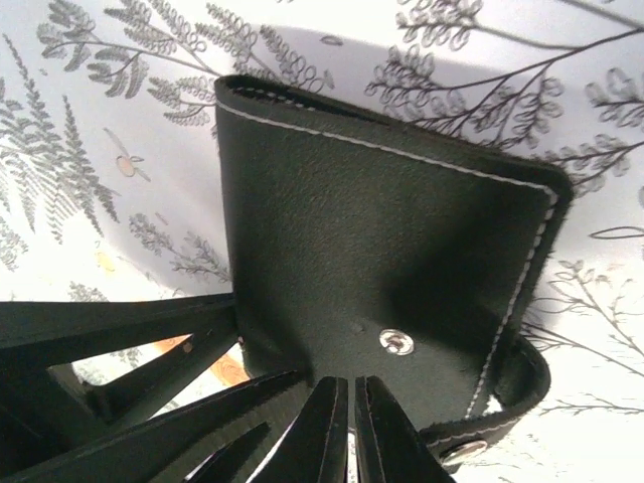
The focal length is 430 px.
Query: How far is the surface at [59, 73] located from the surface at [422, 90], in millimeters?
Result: ~126 millimeters
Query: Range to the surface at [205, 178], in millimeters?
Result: ~136 millimeters
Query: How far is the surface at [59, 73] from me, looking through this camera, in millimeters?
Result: ~148 millimeters
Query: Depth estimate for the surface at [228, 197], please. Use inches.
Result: ~4.4 inches
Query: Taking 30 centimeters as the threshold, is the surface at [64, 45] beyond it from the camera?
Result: nope
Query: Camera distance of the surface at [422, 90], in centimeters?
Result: ~8.5 centimeters
